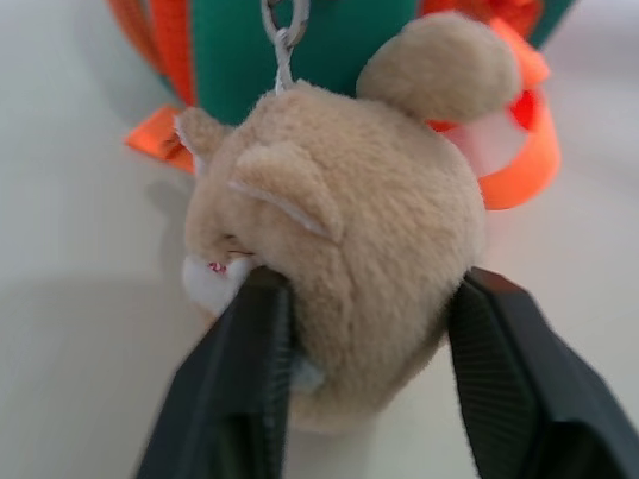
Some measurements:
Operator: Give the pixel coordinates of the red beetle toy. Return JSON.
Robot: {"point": null}
